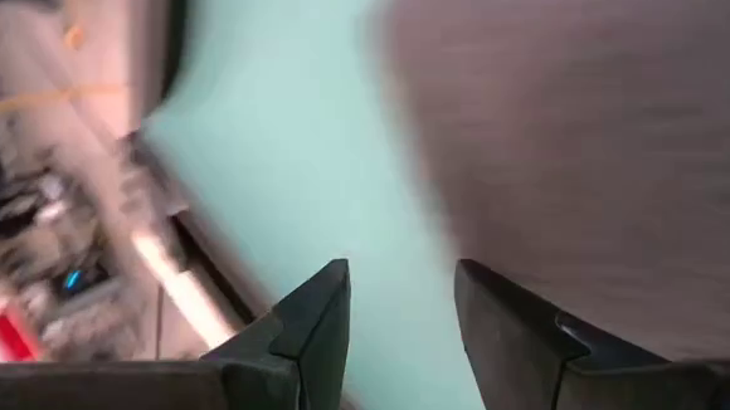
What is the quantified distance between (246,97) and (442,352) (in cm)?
12.6

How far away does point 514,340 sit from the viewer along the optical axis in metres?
0.072

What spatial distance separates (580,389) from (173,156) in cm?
22.9

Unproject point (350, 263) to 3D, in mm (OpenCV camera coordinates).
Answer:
(-6, 23, 163)

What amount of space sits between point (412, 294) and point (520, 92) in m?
0.080

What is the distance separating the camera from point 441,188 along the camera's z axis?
123 mm

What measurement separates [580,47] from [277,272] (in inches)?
6.39

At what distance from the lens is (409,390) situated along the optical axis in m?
0.171

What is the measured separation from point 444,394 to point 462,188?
0.288 ft

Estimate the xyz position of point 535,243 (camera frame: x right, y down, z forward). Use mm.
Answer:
(46, 10, 109)

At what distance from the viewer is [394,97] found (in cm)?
12.2

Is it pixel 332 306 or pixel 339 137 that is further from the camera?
pixel 339 137

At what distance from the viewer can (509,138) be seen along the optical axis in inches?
4.05

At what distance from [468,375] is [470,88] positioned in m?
0.099

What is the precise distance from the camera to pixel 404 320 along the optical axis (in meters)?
0.155

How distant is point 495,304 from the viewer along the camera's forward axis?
0.259 ft

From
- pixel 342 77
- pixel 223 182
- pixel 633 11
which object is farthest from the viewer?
pixel 223 182

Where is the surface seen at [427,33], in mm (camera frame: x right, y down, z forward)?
(16, -45, 108)

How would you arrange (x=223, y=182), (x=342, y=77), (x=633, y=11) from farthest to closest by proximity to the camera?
(x=223, y=182) > (x=342, y=77) > (x=633, y=11)

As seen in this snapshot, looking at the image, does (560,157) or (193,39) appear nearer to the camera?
(560,157)

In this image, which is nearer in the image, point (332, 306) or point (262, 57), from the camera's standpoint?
point (332, 306)

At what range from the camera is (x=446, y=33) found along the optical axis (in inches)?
4.10

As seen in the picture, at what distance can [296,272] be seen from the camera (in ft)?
0.630
